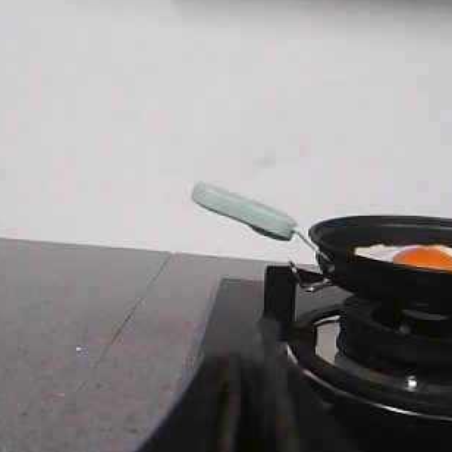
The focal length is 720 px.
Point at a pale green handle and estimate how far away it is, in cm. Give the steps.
Pixel: (260, 216)
Edge pixels: (192, 190), (294, 231)
Span in the image = √((294 − 192)² + (231 − 190)²) = 110 px
Actual span ≈ 6.3 cm
Distance = focal length × actual span ÷ span in the image = 720 × 6.3 ÷ 110 = 41.2 cm
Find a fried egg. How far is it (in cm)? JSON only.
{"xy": [417, 253], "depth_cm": 45.1}
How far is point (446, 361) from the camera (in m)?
0.419
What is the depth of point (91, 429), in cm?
36.7
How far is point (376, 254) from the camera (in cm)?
47.6
